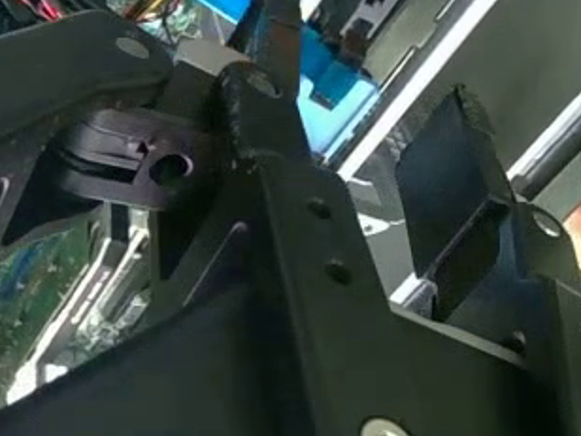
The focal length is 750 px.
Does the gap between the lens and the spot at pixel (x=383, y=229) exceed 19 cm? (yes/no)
Yes.
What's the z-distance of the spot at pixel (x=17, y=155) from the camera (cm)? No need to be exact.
8 cm or so.
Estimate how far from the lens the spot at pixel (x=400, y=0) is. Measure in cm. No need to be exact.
19 cm from the camera.
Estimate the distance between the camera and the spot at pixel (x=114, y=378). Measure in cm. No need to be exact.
7 cm from the camera.
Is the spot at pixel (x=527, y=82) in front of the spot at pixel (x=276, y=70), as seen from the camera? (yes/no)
No.
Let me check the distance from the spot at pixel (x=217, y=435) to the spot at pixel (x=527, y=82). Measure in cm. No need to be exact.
It's about 18 cm.
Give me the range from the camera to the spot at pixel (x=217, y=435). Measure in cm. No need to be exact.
That's 7 cm.
